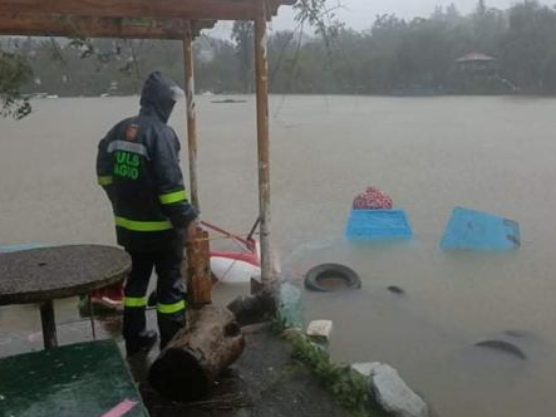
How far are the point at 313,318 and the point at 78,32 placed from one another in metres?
3.32

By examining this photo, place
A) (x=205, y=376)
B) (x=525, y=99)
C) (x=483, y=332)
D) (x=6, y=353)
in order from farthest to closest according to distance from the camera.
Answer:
(x=525, y=99), (x=483, y=332), (x=6, y=353), (x=205, y=376)

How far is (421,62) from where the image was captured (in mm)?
52525

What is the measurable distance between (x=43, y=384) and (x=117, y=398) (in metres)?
0.28

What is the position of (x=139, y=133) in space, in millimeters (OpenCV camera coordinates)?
(-632, -343, 3063)

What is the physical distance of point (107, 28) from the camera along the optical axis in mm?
4442

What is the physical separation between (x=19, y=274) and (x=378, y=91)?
174 feet

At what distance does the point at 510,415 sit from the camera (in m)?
4.60

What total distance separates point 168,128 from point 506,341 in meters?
4.00

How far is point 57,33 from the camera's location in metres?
4.30

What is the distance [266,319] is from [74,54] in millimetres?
2730

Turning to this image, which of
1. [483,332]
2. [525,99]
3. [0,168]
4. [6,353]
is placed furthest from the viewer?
[525,99]

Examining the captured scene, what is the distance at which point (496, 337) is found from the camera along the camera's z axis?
5891 millimetres

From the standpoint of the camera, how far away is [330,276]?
6.92 meters

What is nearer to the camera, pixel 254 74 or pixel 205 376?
pixel 205 376

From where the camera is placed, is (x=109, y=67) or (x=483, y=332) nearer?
(x=109, y=67)

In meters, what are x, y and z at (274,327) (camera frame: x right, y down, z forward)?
(-0.02, 0.67, 3.75)

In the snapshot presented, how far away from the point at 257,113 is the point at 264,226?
68 cm

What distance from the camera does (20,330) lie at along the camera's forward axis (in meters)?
4.20

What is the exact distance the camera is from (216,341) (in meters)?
2.93

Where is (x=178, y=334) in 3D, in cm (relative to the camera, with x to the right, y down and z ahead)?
(-44, 57, 300)

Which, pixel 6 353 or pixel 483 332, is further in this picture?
pixel 483 332

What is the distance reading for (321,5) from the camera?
377 centimetres
